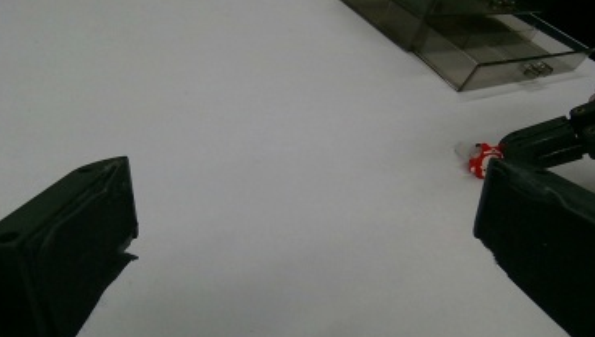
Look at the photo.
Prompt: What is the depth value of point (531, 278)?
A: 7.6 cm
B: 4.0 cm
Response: A

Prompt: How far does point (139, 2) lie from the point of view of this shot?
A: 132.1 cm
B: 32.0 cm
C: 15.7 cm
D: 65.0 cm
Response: B

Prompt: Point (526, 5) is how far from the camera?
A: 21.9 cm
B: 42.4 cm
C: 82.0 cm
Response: B

